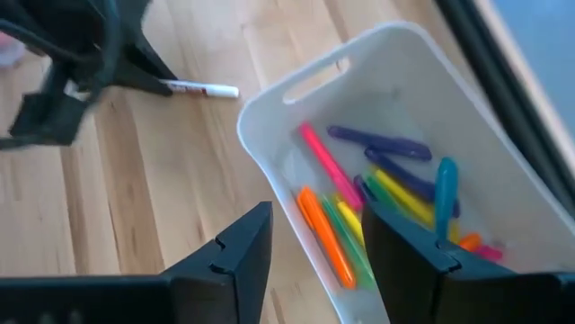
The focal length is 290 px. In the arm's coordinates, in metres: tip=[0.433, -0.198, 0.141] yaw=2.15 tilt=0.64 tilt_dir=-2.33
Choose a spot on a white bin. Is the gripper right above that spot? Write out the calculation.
White bin: at (400, 94)
Going straight down, the gripper lands at: (333, 226)
Gap right in the image ≈ 0.061 m
Gap up in the image ≈ 0.112 m
Image right, in the arm's axes = (cos(yaw), sin(yaw)) = (cos(2.15), sin(2.15)) = (-0.547, 0.837)
Image up, in the arm's axes = (-sin(yaw), cos(yaw)) = (-0.837, -0.547)
Move = gap right · image right + gap up · image up = 0.061 · (-0.547, 0.837) + 0.112 · (-0.837, -0.547) = (-0.127, -0.010) m
New position = tip + move = (0.433, -0.198) + (-0.127, -0.010) = (0.306, -0.208) m
Length of the move = √((-0.127)² + (-0.010)²) = 0.127 m
Lined up (within 0.02 m)? 0.127 ≥ 0.02, so no
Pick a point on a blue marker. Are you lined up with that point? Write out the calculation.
Blue marker: at (446, 180)
Going straight down, the gripper lands at: (333, 226)
Gap right in the image ≈ 0.087 m
Gap up in the image ≈ 0.034 m
Image right, in the arm's axes = (cos(yaw), sin(yaw)) = (cos(2.15), sin(2.15)) = (-0.547, 0.837)
Image up, in the arm's axes = (-sin(yaw), cos(yaw)) = (-0.837, -0.547)
Move = gap right · image right + gap up · image up = 0.087 · (-0.547, 0.837) + 0.034 · (-0.837, -0.547) = (-0.076, 0.054) m
New position = tip + move = (0.433, -0.198) + (-0.076, 0.054) = (0.357, -0.144) m
Length of the move = √((-0.076)² + 0.054²) = 0.093 m
Lined up (within 0.02 m)? 0.093 ≥ 0.02, so no
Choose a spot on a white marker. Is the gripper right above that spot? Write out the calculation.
White marker: at (184, 86)
Going straight down, the gripper lands at: (333, 226)
Gap right in the image ≈ -0.145 m
Gap up in the image ≈ 0.138 m
Image right, in the arm's axes = (cos(yaw), sin(yaw)) = (cos(2.15), sin(2.15)) = (-0.547, 0.837)
Image up, in the arm's axes = (-sin(yaw), cos(yaw)) = (-0.837, -0.547)
Move = gap right · image right + gap up · image up = -0.145 · (-0.547, 0.837) + 0.138 · (-0.837, -0.547) = (-0.036, -0.197) m
New position = tip + move = (0.433, -0.198) + (-0.036, -0.197) = (0.397, -0.395) m
Length of the move = √((-0.036)² + (-0.197)²) = 0.200 m
Lined up (within 0.02 m)? 0.200 ≥ 0.02, so no
